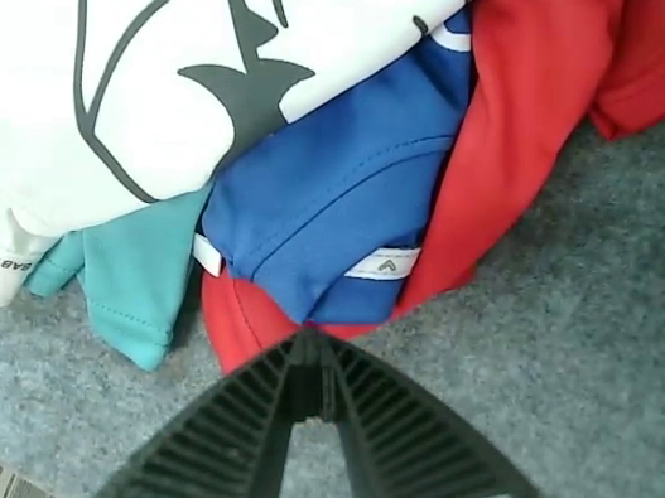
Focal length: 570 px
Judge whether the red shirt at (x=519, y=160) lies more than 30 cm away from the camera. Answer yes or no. no
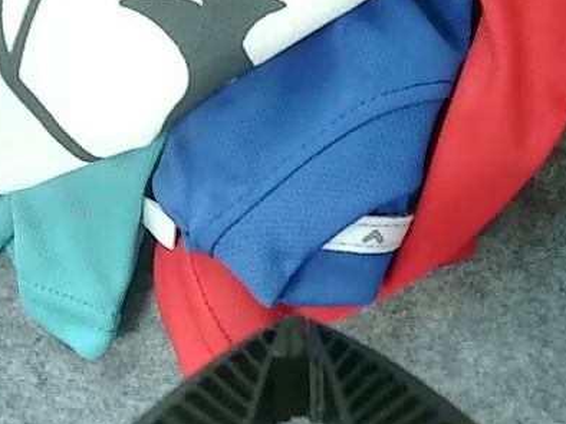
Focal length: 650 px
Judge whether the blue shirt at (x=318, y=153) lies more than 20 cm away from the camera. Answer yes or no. no
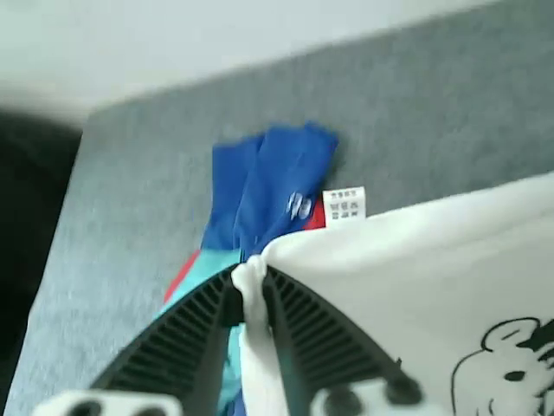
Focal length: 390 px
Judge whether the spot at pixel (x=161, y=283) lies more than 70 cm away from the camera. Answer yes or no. no
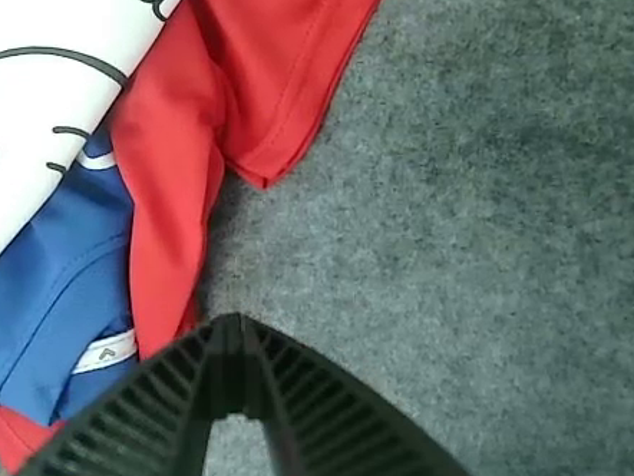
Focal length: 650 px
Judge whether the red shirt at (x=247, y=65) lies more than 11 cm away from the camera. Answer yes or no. yes
